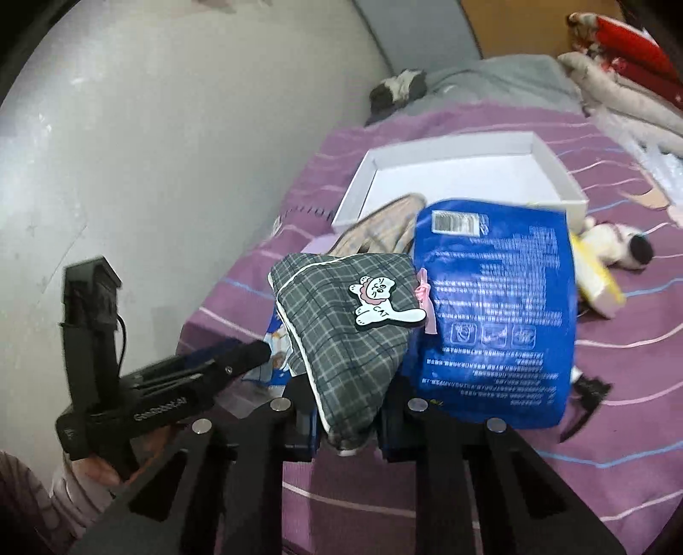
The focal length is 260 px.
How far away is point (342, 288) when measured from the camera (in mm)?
110

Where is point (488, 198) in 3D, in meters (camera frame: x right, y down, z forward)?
(0.168, -0.105, 0.266)

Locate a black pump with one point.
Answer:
[589,393]

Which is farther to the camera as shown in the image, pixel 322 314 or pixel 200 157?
pixel 200 157

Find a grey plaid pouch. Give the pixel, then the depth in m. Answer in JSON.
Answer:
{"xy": [350, 337], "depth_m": 0.092}

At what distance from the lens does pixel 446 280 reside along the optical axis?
4.95 inches

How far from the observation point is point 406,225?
0.682 feet

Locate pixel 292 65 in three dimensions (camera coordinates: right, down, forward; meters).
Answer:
(-0.146, -0.592, 0.500)

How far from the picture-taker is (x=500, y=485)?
41mm

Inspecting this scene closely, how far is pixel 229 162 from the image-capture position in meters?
0.444

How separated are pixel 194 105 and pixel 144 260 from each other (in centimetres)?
30.6

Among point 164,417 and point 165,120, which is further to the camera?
point 165,120

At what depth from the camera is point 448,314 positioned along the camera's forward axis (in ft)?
0.397

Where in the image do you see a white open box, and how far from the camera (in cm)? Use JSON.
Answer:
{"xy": [453, 171], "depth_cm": 32.8}

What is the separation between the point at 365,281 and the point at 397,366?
0.041 meters

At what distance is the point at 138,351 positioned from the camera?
1.101 ft

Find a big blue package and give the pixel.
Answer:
[495,316]

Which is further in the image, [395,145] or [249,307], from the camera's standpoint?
[395,145]

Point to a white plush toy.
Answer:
(619, 243)

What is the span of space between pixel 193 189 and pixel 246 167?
13.0cm

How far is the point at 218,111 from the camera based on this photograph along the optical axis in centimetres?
39.1
